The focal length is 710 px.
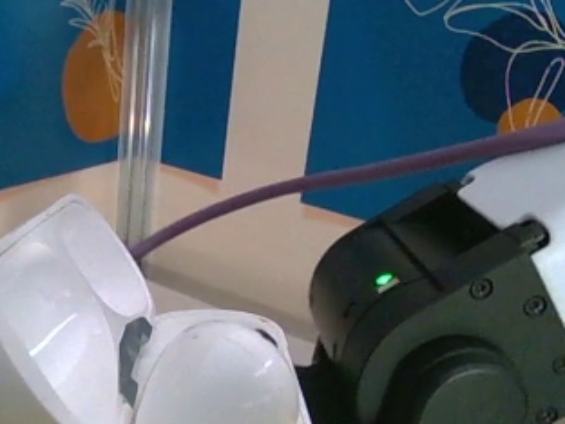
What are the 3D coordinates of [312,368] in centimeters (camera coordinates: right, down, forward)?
(1.0, 5.7, 26.0)

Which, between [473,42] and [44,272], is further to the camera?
[473,42]

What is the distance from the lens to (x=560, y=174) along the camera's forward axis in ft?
0.73

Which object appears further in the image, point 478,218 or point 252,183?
point 252,183

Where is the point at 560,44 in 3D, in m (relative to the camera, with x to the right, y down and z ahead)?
(0.253, -0.154, 0.683)

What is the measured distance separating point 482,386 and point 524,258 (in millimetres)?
36

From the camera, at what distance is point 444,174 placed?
0.75 meters

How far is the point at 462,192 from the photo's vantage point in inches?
9.66

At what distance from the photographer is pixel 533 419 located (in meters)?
0.22

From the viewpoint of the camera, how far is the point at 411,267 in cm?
22.1

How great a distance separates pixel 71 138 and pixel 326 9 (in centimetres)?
33.2

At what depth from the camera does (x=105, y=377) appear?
0.07 metres

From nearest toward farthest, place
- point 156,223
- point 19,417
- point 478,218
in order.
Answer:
1. point 19,417
2. point 478,218
3. point 156,223

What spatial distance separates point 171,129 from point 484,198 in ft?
2.36

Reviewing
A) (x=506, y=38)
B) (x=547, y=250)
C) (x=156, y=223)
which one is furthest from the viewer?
(x=156, y=223)

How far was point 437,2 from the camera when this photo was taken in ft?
2.38

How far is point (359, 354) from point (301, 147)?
0.64 meters

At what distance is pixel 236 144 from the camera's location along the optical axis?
2.869 ft

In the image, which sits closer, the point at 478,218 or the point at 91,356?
the point at 91,356

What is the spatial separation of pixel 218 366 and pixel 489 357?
14.4 cm

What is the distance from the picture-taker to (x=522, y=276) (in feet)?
0.66

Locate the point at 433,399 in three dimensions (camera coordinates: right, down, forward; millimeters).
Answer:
(39, 49, 190)

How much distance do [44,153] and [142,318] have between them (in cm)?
76.6
